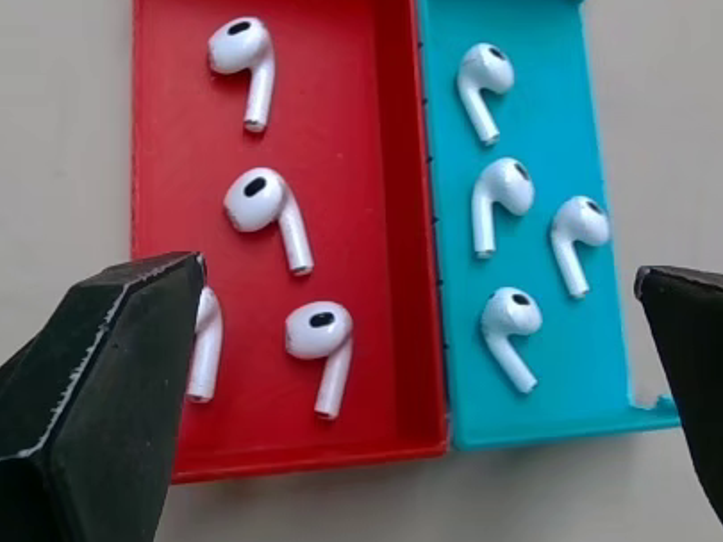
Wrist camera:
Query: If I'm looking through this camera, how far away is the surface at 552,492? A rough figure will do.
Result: about 204 millimeters
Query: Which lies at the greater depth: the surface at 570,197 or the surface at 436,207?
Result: the surface at 570,197
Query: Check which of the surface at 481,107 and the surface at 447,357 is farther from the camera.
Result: the surface at 481,107
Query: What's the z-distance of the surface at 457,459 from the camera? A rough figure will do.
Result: about 199 millimeters
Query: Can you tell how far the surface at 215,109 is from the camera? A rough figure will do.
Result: about 196 millimeters
